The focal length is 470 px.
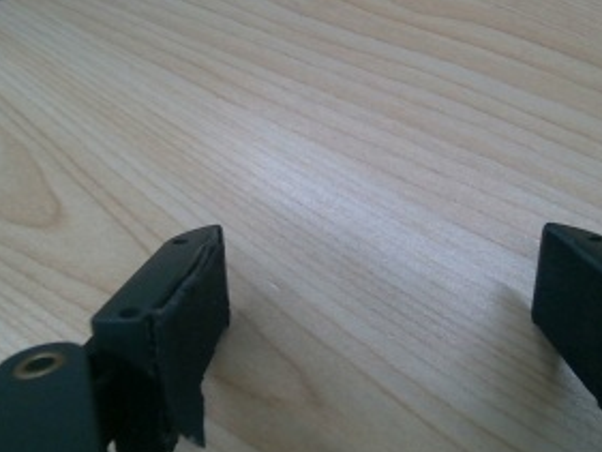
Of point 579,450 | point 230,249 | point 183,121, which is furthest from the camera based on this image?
point 183,121

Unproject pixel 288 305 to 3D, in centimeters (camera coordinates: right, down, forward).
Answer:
(-0.3, 1.8, 11.0)

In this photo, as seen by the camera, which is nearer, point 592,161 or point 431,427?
point 431,427

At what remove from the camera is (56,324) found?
11.1 cm

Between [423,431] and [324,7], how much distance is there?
0.447 feet

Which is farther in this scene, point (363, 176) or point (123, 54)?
point (123, 54)

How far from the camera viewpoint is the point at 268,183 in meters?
0.13

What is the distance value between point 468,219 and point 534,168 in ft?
0.09

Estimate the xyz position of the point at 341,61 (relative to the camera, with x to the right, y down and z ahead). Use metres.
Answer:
(0.013, -0.053, 0.147)

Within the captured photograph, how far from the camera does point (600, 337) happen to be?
6.9 centimetres

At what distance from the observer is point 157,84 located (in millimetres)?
147

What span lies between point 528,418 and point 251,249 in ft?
0.24

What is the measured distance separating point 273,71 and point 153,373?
0.352 ft

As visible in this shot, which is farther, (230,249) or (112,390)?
(230,249)

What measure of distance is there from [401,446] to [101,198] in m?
0.10

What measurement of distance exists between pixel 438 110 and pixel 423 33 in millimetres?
34

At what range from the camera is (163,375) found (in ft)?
0.21

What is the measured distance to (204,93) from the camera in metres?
0.14

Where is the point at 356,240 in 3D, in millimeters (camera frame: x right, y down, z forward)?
(14, 4, 116)

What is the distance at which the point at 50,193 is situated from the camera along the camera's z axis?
0.425ft

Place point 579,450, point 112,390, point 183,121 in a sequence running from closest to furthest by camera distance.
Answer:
1. point 112,390
2. point 579,450
3. point 183,121

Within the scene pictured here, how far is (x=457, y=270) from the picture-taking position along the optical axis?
11.0 cm

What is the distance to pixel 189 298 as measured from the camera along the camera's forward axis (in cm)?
7.3
